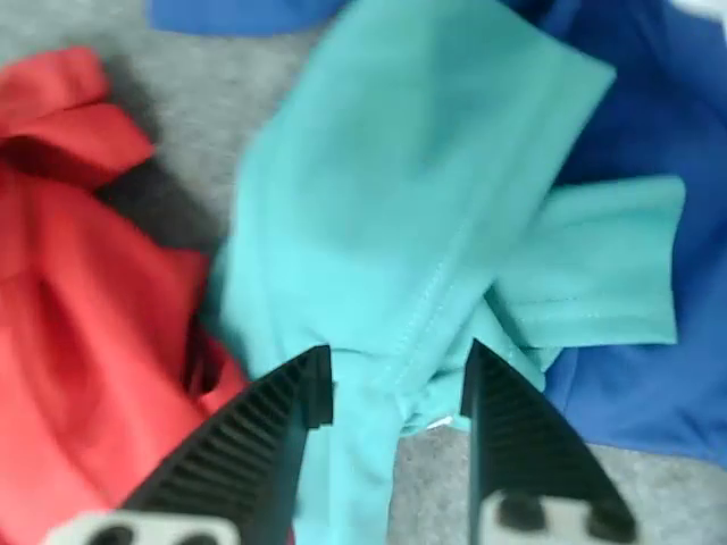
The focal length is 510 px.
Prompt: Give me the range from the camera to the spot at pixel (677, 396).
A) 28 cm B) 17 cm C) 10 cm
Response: B

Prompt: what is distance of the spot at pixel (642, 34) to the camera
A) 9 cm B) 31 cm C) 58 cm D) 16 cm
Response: D

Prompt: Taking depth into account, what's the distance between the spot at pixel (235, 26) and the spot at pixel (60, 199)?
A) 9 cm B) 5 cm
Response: A

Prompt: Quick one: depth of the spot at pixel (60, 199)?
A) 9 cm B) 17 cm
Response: B

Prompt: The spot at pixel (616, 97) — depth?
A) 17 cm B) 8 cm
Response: A

